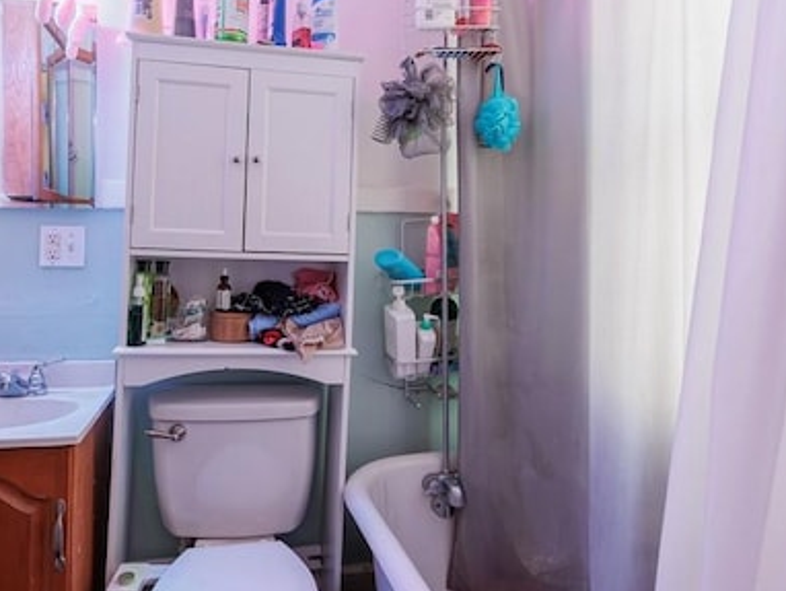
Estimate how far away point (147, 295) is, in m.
1.51
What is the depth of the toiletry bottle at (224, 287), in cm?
162.3
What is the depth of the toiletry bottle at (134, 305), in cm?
144.9
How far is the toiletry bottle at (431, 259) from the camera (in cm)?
166.1
